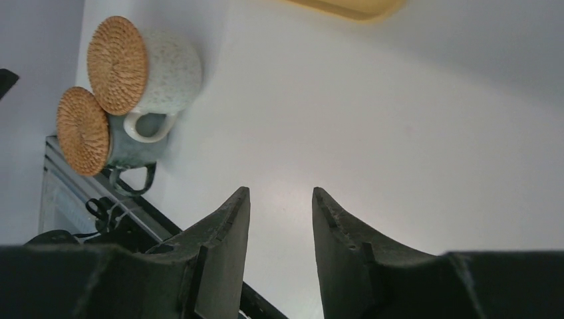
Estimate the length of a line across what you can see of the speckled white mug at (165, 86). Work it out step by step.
True size ≈ 12.5 cm
Edges: (155, 141), (175, 34)
Size in the image = √((175 − 155)² + (141 − 34)²) = 109 px
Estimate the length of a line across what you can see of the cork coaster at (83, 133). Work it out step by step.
True size ≈ 10.4 cm
Edges: (79, 87), (87, 174)
Size in the image = √((87 − 79)² + (174 − 87)²) = 87 px
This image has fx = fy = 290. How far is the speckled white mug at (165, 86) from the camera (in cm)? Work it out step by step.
Distance = focal length × true size ÷ size in the image = 290 × 12.5 ÷ 109 = 33.3 cm
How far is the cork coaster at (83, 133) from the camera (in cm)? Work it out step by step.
Distance = focal length × true size ÷ size in the image = 290 × 10.4 ÷ 87 = 34.7 cm
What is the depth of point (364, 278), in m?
0.057
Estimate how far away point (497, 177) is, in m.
0.223
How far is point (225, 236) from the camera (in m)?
0.083
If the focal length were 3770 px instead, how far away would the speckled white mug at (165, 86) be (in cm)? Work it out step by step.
Distance = focal length × true size ÷ size in the image = 3770 × 12.5 ÷ 109 = 432.3 cm
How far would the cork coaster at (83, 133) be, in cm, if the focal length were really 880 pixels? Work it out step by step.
Distance = focal length × true size ÷ size in the image = 880 × 10.4 ÷ 87 = 105.2 cm
